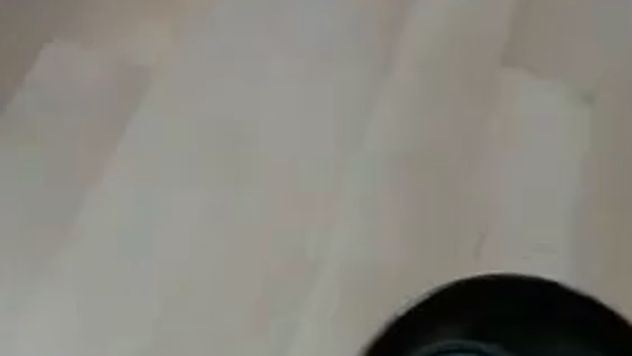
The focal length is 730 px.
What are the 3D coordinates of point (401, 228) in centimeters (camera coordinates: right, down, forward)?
(3.5, 2.0, 29.3)

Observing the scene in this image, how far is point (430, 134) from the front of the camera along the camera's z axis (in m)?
0.318

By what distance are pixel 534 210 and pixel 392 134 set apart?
69 millimetres

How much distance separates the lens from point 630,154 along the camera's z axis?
0.312 meters

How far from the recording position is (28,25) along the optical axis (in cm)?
34.9

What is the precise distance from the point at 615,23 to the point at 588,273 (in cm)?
14.2

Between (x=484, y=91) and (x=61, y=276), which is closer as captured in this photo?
(x=61, y=276)

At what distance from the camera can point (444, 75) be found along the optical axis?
0.335 m

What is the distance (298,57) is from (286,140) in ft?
0.148

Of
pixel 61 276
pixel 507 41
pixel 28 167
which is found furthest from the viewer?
pixel 507 41

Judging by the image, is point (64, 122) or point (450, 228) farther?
point (64, 122)

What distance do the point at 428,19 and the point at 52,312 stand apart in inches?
8.13

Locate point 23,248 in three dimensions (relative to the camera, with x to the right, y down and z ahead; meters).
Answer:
(-0.105, 0.027, 0.291)

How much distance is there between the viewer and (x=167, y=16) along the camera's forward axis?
1.155 ft

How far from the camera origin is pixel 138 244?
29.1cm

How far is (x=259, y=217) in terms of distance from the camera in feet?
0.974

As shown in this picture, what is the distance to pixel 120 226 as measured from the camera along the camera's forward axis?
0.968ft

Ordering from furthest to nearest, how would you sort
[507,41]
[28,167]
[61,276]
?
[507,41] > [28,167] > [61,276]

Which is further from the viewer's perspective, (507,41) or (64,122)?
(507,41)

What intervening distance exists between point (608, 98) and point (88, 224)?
23.0 cm

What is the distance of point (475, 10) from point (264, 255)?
163 millimetres

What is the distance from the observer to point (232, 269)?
0.285m

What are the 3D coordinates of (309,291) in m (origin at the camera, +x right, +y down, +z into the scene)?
(-0.002, 0.043, 0.279)
